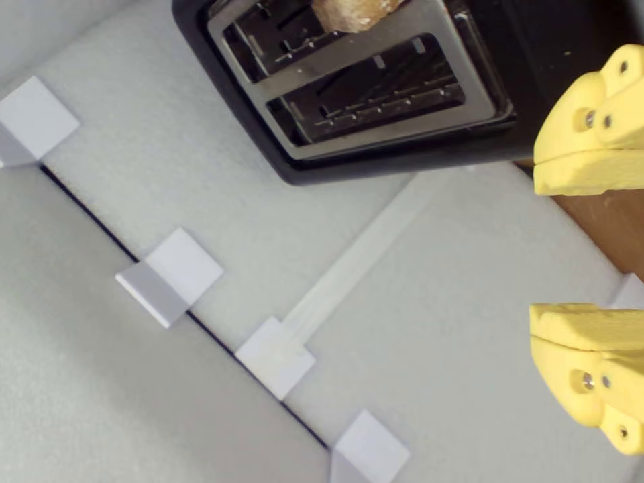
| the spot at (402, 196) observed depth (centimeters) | 63.9 |
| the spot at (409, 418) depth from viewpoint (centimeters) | 57.3 |
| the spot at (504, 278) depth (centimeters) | 65.1 |
